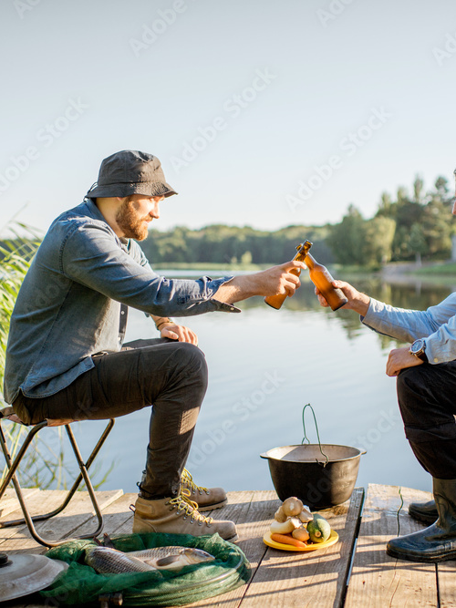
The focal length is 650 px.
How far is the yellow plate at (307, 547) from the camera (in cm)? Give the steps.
Edge pixels: (263, 541), (338, 539)
Physical size ≈ 28.1 cm
Apparent size = sqrt((338 - 263)^2 + (541 - 539)^2) = 75 px
Distance from the camera = focal length * physical size / apparent size = 650 * 28.1 / 75 = 243.5 cm
